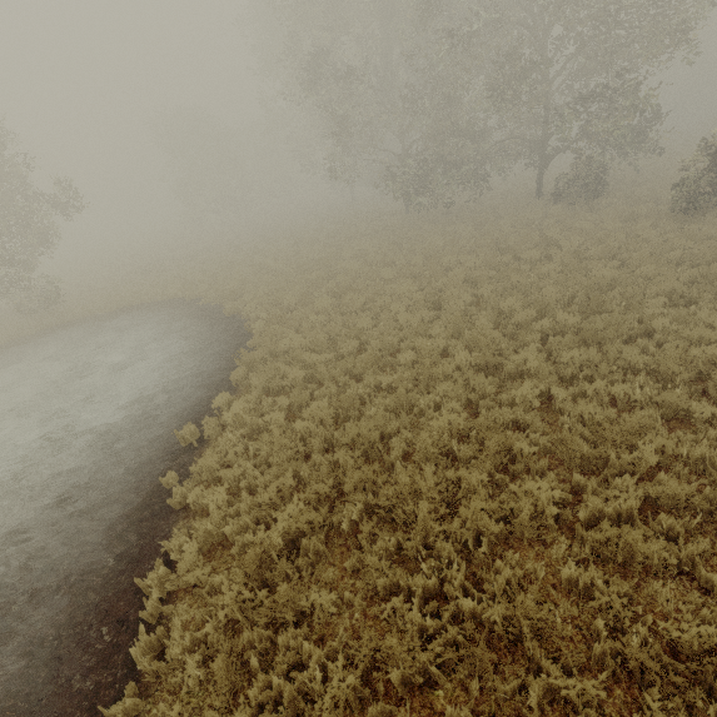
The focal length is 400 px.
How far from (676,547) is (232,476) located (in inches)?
246

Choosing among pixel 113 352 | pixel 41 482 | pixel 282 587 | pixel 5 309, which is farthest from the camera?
pixel 5 309

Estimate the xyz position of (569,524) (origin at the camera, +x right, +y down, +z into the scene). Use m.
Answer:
(2.79, 2.20, 5.21)

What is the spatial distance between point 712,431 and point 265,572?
6567mm

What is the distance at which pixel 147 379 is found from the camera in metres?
12.4

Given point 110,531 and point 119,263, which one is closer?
point 110,531

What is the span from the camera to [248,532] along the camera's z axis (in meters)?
5.87

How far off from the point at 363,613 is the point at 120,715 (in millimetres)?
2667

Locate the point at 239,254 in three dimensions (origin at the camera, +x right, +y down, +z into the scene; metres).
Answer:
(-8.16, -7.11, 27.72)

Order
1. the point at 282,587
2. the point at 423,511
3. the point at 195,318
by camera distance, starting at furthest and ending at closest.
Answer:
the point at 195,318 > the point at 423,511 > the point at 282,587

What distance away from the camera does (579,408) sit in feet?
21.3

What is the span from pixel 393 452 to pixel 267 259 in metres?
18.4

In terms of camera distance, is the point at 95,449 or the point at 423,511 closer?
the point at 423,511

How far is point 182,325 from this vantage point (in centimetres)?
1670

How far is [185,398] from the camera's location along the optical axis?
1069 cm

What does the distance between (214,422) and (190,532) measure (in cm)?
265

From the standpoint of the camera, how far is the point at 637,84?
16.8 metres

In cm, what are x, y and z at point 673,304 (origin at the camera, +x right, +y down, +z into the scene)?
(773, -131, 984)

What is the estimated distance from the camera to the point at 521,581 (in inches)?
182

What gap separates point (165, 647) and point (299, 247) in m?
24.2

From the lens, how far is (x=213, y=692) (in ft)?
12.9

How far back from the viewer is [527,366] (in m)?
7.99

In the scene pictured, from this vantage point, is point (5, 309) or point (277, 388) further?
point (5, 309)
